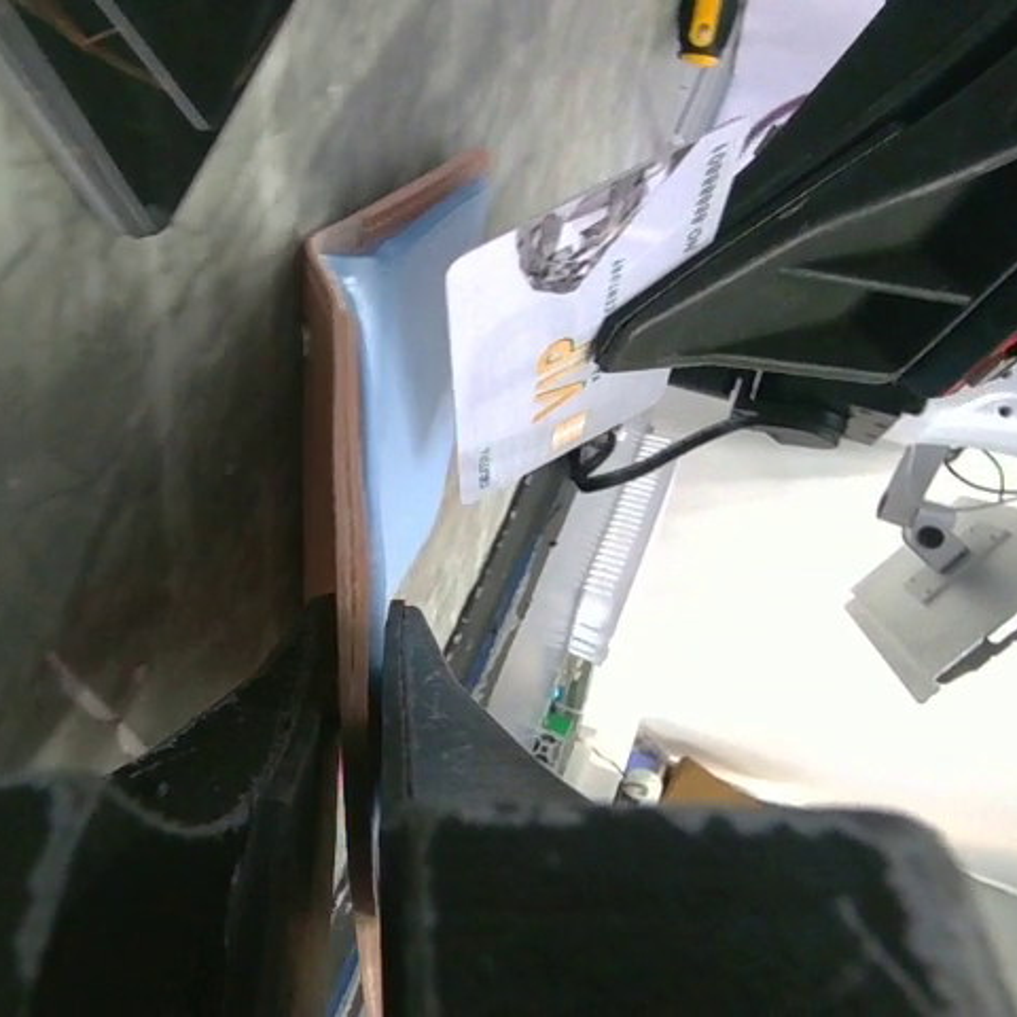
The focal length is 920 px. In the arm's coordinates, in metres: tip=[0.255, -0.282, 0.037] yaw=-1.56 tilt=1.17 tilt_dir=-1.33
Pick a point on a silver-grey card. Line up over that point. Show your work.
Silver-grey card: at (541, 342)
Spot straight below the gripper: (211, 569)
Offset right in the picture ≈ 0.050 m
Offset up in the picture ≈ 0.029 m
Picture right, in the arm's axes = (cos(yaw), sin(yaw)) = (cos(-1.56), sin(-1.56)) = (0.011, -1.000)
Picture up, in the arm's axes = (-sin(yaw), cos(yaw)) = (1.000, 0.011)
Move = offset right × picture right + offset up × picture up = 0.050 × (0.011, -1.000) + 0.029 × (1.000, 0.011) = (0.030, -0.050) m
Target = tip + move = (0.255, -0.282) + (0.030, -0.050) = (0.285, -0.332) m
Length of the move = √(0.030² + (-0.050)²) = 0.058 m
Lined up to begin with (within 0.02 m)? 0.058 ≥ 0.02, so no
